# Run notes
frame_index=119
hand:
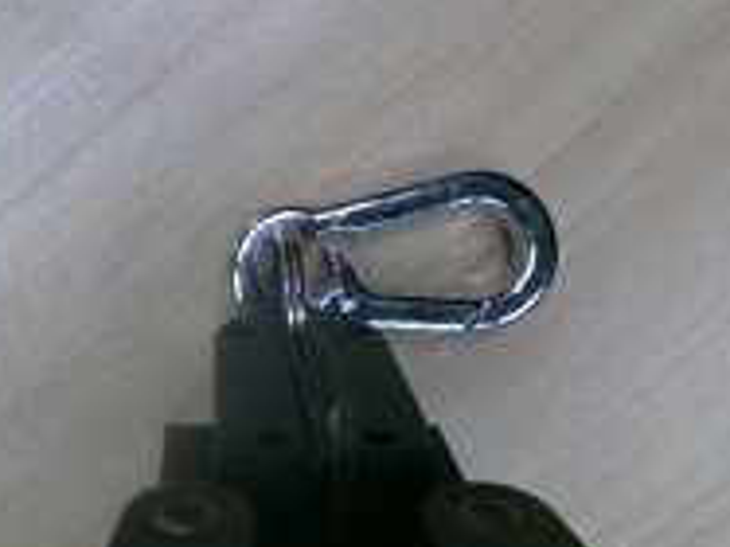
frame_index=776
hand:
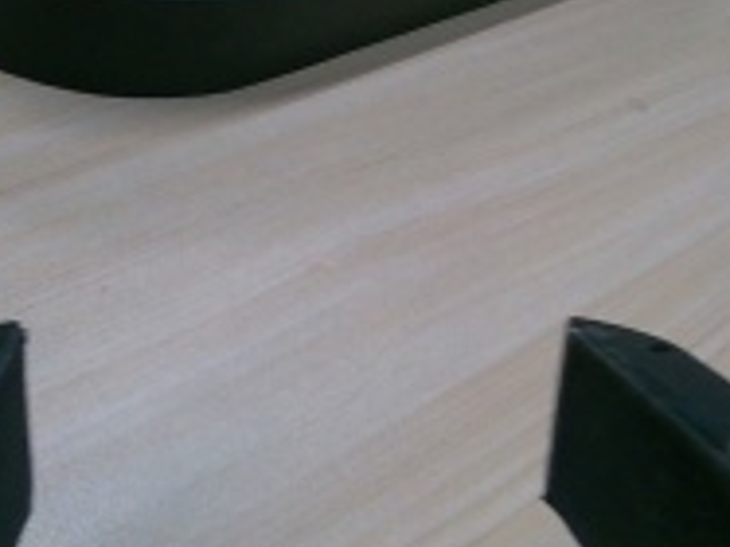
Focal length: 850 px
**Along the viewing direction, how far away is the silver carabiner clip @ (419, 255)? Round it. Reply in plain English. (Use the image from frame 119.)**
It's 5 inches away.

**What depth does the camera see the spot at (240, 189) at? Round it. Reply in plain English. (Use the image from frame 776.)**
Roughly 8 inches from the viewpoint.

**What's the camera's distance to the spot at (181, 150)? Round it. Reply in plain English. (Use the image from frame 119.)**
Roughly 5 inches from the viewpoint.

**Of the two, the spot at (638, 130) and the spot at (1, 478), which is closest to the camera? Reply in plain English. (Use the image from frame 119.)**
The spot at (1, 478) is nearer.

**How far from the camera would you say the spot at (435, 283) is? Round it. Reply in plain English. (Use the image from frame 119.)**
That's 5 inches.

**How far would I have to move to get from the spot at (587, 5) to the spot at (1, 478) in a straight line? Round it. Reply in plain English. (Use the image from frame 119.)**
Roughly 4 inches.

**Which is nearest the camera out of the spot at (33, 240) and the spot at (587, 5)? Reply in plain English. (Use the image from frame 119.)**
The spot at (33, 240) is the nearer one.

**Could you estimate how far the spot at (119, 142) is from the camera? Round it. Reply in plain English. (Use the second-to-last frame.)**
Maybe 5 inches.

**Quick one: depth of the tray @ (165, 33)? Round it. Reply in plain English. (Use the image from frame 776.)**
7 inches or so.

